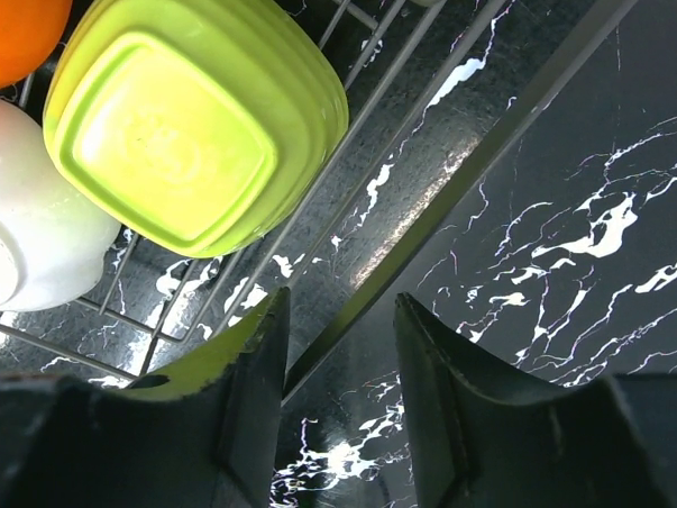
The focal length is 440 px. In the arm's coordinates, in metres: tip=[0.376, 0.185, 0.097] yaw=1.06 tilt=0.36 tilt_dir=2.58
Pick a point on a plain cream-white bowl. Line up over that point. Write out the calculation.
Plain cream-white bowl: pixel (46, 237)
Where the gripper would land: (339, 197)
Gap right in the picture ≈ -0.118 m
Gap up in the picture ≈ 0.007 m, ignoring height (the point only appears below the landing spot because of the viewpoint)
Picture right, in the arm's axes = (cos(yaw), sin(yaw)) = (cos(1.06), sin(1.06)) = (0.489, 0.872)
Picture up, in the arm's axes = (-sin(yaw), cos(yaw)) = (-0.872, 0.489)
Move = gap right * picture right + gap up * picture up = -0.118 * (0.489, 0.872) + 0.007 * (-0.872, 0.489) = (-0.064, -0.099) m
Goal = tip + move = (0.376, 0.185) + (-0.064, -0.099) = (0.312, 0.086) m
Length of the move = sqrt((-0.064)^2 + (-0.099)^2) = 0.118 m
Lined up before the move (within 0.02 m)? 0.118 >= 0.02, so no
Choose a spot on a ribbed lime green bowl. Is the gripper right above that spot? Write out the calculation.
Ribbed lime green bowl: pixel (197, 114)
Where the gripper would land: (339, 197)
Gap right in the picture ≈ -0.043 m
Gap up in the picture ≈ 0.060 m
Picture right, in the arm's axes = (cos(yaw), sin(yaw)) = (cos(1.06), sin(1.06)) = (0.489, 0.872)
Picture up, in the arm's axes = (-sin(yaw), cos(yaw)) = (-0.872, 0.489)
Move = gap right * picture right + gap up * picture up = -0.043 * (0.489, 0.872) + 0.060 * (-0.872, 0.489) = (-0.073, -0.008) m
Goal = tip + move = (0.376, 0.185) + (-0.073, -0.008) = (0.303, 0.177) m
Length of the move = sqrt((-0.073)^2 + (-0.008)^2) = 0.073 m
Lined up (within 0.02 m)? 0.073 >= 0.02, so no
